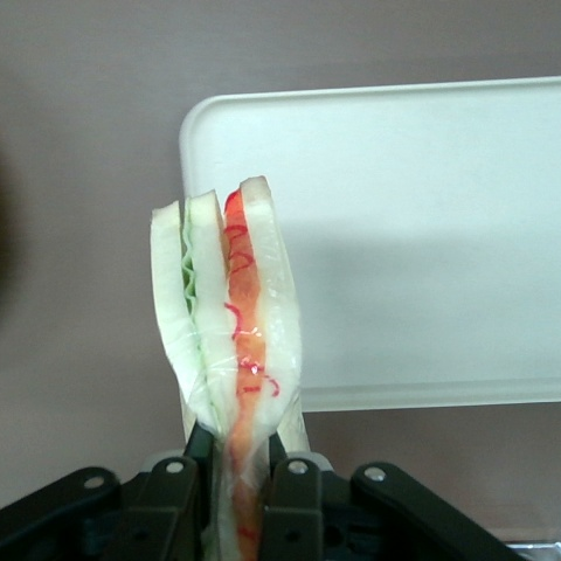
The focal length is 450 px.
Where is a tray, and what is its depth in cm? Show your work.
Pixel: (458, 234)
Edge pixels: (411, 86), (429, 405)
Apparent size = √((429 - 411)² + (405 - 86)²) = 320 px
True size ≈ 26.9 cm
Distance from the camera = focal length × true size / apparent size = 450 × 26.9 / 320 = 37.8 cm
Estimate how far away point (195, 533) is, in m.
0.112
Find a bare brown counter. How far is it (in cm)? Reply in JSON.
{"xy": [50, 387], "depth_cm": 41.3}
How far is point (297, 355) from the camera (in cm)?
14.8
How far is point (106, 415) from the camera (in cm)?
42.0
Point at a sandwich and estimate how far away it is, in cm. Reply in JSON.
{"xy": [230, 317], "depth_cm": 15.6}
